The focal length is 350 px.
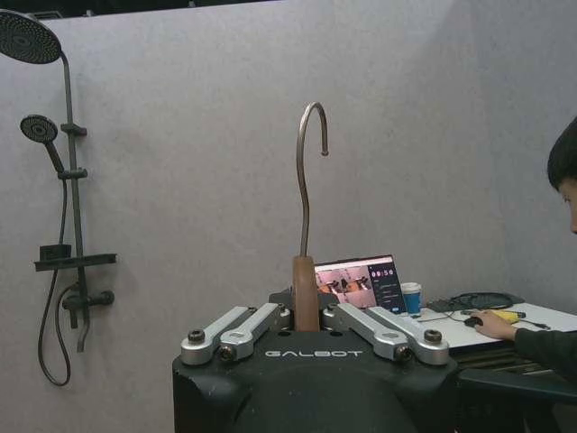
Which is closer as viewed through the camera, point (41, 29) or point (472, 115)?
point (41, 29)

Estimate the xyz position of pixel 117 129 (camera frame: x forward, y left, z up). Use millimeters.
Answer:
(1543, 726, 389)

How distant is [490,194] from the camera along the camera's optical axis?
1582mm

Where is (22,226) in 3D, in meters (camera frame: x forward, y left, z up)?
(1.498, 1.116, -0.039)

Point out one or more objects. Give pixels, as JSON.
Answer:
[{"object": "metal hook", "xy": [301, 172]}, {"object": "wooden hanger", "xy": [306, 292]}]

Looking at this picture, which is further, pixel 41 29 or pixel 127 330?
pixel 127 330

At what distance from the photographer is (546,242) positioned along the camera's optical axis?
1.328m

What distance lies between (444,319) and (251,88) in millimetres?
1227

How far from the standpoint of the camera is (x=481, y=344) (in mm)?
1001

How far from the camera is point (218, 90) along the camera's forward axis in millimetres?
1570

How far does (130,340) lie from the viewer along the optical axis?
1.481m

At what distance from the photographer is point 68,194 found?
151.0cm

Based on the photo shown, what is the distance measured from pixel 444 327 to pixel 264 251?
0.751 m

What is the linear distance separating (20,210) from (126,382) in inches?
33.91

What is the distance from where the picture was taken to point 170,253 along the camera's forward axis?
4.964 feet

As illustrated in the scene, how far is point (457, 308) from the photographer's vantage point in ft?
4.502

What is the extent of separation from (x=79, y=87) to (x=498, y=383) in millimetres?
1845
